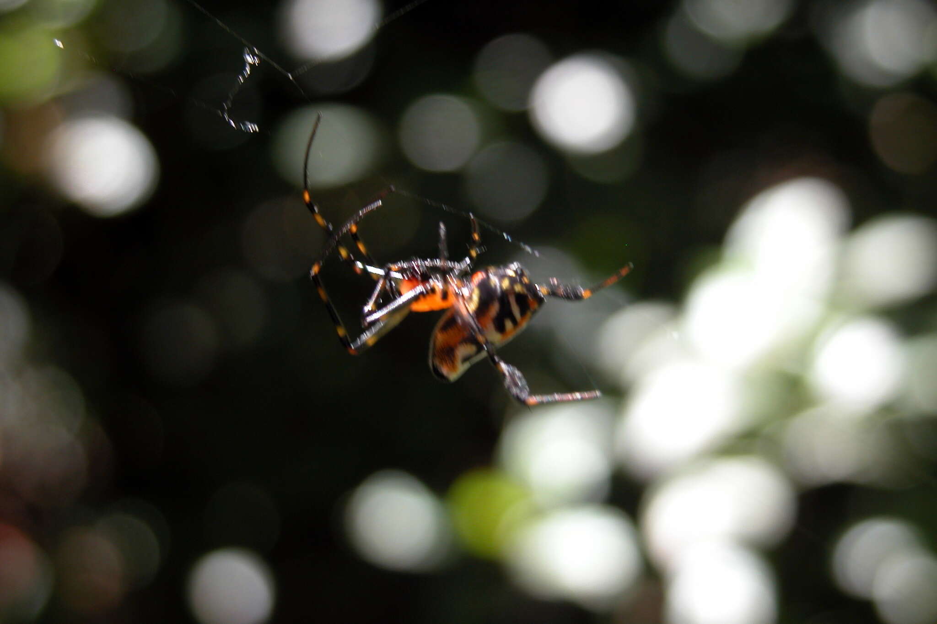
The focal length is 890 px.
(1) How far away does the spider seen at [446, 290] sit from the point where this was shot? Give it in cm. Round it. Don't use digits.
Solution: Eight centimetres.
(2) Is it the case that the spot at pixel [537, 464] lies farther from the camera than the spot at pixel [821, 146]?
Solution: Nope.
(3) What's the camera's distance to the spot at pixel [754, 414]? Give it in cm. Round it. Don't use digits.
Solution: Eight centimetres.
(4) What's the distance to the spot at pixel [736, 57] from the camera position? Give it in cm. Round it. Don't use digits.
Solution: Ten centimetres.
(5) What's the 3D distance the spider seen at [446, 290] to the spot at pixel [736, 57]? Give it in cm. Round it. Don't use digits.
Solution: Five centimetres.
